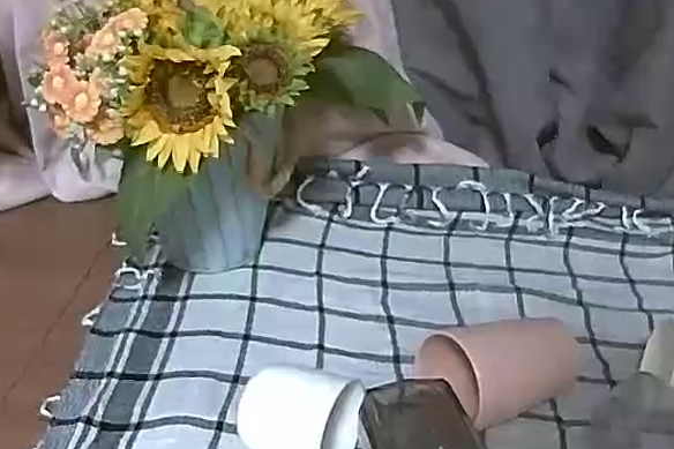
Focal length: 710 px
**Question:** Shove the pink cup at <496, 366> away from the white cup at <298, 418>: does it go left or right in this picture?
**Answer:** right

**Question:** After mirroring the image horizontally, which of the two has the smaller x coordinate, the pink cup at <496, 366> or the white cup at <298, 418>?
**Answer:** the pink cup

